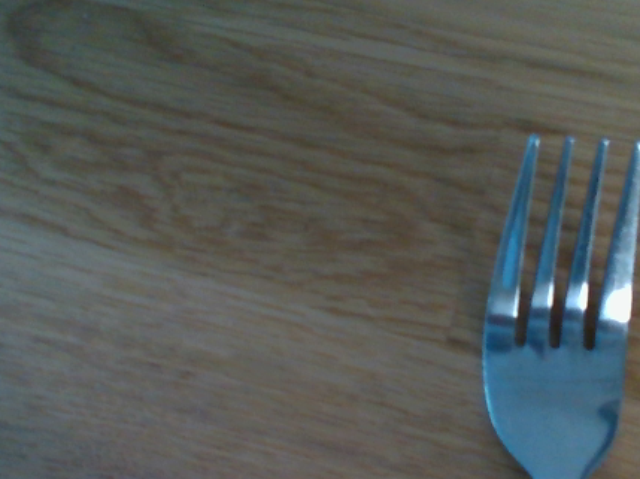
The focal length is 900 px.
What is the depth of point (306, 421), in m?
0.190
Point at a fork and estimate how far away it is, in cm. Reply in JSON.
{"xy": [560, 390], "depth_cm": 18.5}
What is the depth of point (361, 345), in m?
0.193
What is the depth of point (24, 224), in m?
0.197
